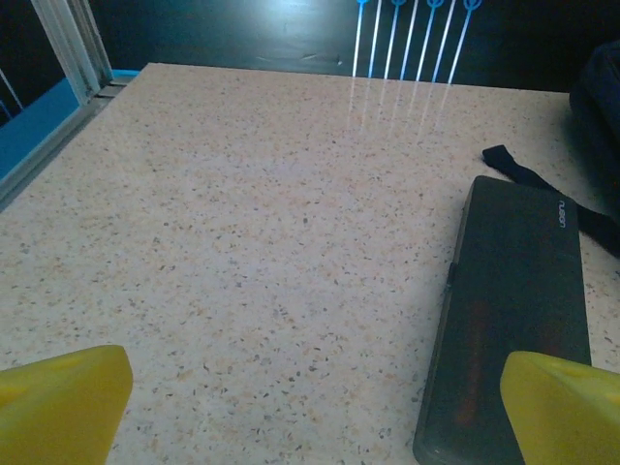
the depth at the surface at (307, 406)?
7.3 in

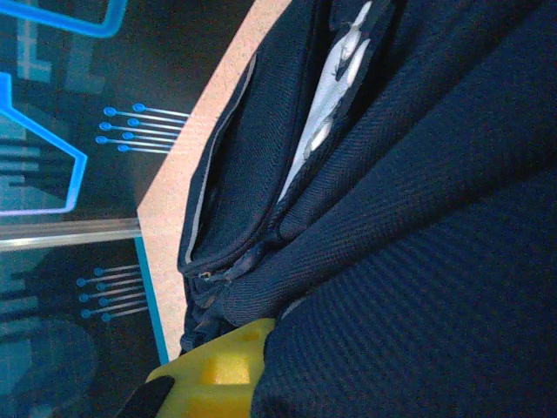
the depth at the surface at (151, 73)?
18.9 in

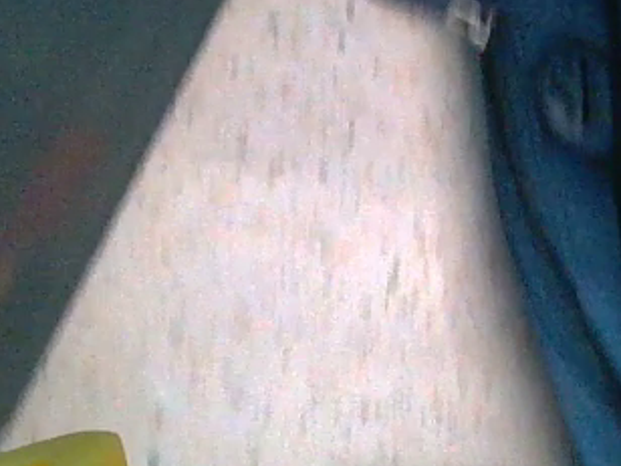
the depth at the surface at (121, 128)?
7.2 in

